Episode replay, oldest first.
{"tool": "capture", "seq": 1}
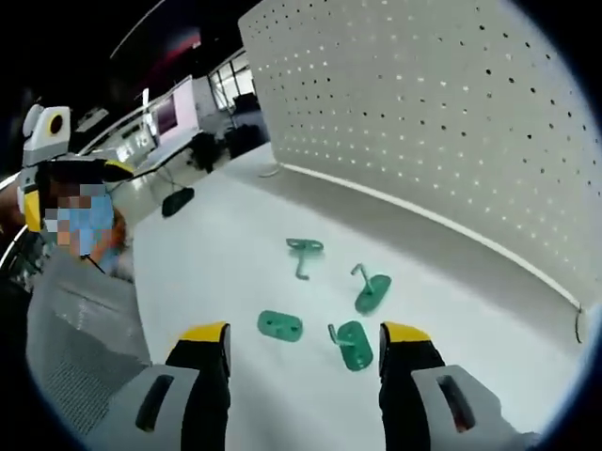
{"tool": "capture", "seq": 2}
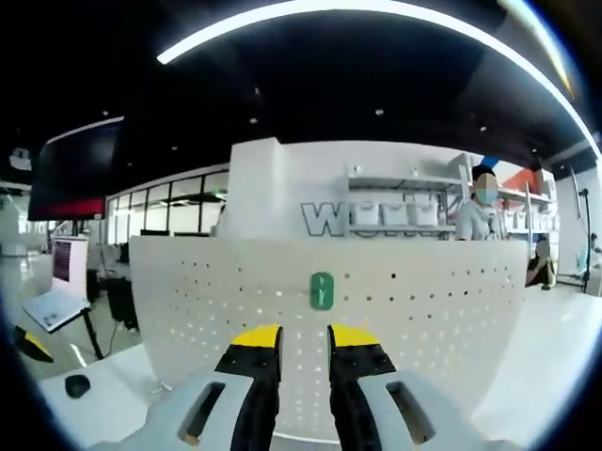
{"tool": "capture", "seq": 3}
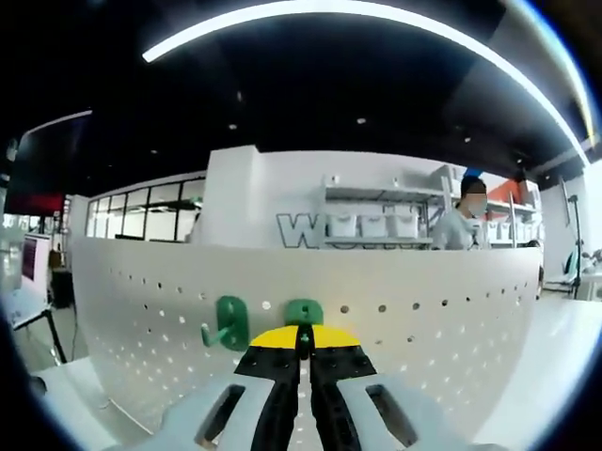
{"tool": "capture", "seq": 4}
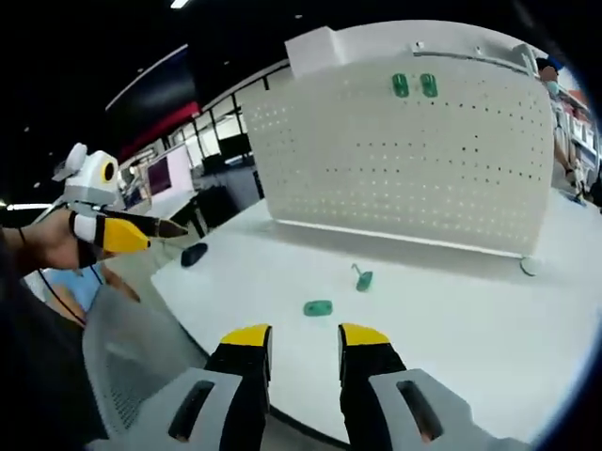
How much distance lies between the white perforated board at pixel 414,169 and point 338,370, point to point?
14 inches

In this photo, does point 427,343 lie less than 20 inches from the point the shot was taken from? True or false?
True

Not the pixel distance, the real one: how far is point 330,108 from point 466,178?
11 inches

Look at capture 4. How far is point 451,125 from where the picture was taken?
9 inches

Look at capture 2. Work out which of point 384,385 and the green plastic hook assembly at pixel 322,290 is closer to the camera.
Point 384,385

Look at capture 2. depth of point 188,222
147 inches

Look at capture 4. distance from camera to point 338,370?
8 inches

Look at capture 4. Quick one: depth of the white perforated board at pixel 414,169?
12 inches

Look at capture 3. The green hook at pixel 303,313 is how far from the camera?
5 inches

